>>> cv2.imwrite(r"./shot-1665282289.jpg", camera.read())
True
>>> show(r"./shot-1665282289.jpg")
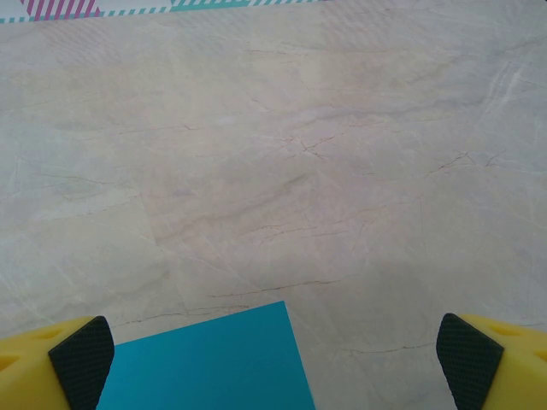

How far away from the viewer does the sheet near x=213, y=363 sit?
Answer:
5.6 in
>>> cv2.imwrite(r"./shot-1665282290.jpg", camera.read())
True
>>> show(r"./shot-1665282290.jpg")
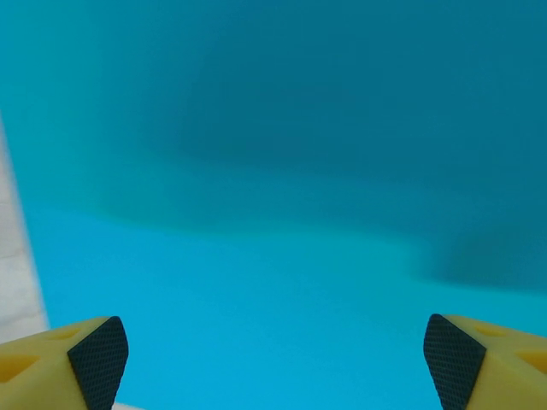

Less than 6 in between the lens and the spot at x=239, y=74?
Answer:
Yes
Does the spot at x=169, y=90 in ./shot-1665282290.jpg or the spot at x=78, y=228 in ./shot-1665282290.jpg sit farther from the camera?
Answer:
The spot at x=78, y=228 in ./shot-1665282290.jpg
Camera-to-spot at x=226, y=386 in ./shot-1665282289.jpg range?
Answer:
5.4 in
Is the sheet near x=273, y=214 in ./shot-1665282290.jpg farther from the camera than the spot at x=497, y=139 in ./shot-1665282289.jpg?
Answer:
No
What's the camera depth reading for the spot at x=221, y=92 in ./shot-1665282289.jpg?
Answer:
10.3 in
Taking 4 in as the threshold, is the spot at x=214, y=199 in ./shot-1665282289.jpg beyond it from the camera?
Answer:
Yes
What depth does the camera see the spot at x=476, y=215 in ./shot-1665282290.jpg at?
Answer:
3.8 in
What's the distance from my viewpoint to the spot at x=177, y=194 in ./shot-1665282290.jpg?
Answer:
4.5 in
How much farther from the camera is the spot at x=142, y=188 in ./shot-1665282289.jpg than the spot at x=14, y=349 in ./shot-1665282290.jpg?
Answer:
5.4 in
